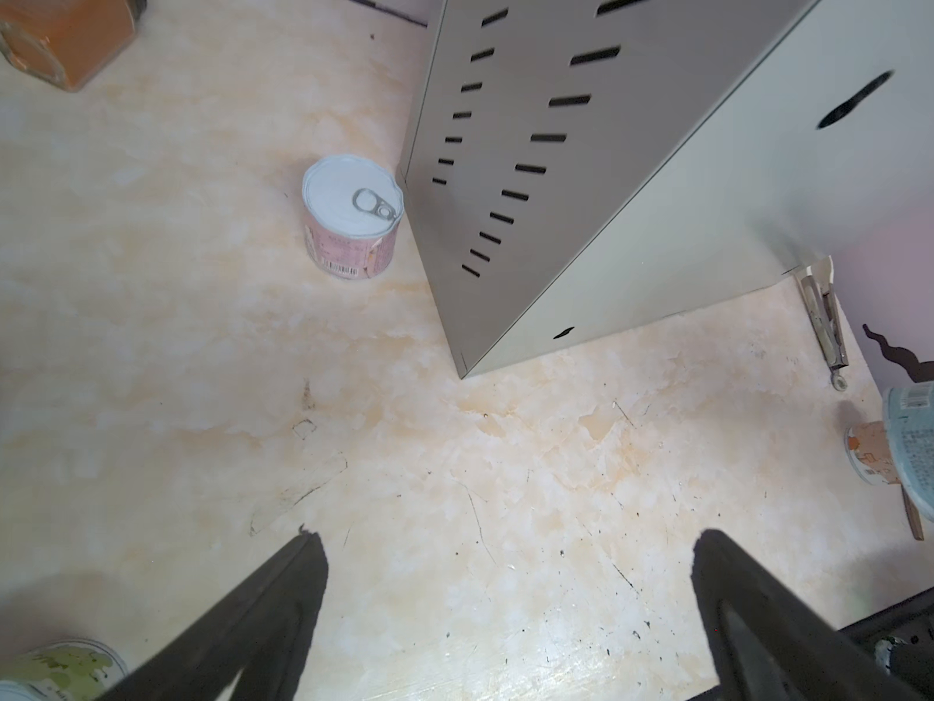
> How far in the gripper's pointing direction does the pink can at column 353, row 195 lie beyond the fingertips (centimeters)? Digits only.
26.0
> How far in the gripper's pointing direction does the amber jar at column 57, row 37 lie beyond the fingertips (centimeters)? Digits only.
28.4
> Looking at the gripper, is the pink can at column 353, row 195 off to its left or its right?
left
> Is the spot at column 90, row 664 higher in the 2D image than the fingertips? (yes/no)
no
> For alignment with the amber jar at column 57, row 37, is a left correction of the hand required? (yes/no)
yes
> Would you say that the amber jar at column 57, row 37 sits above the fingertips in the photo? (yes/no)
yes
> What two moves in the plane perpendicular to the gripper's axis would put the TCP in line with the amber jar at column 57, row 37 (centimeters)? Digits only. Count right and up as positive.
[-32.0, 13.9]
